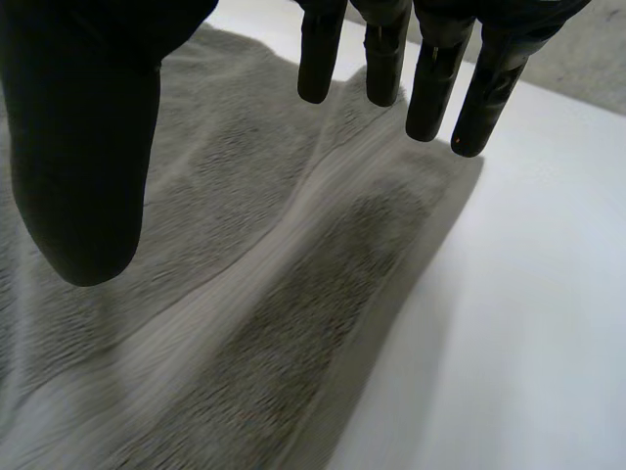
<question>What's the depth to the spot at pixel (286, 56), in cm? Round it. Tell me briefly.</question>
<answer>49cm or so.</answer>
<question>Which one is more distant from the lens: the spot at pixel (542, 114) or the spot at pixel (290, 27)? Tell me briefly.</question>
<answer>The spot at pixel (290, 27) is deeper.</answer>
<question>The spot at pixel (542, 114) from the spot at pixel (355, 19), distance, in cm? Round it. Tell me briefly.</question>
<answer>It's about 34cm.</answer>
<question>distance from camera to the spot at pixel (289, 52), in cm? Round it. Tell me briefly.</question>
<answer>50cm.</answer>
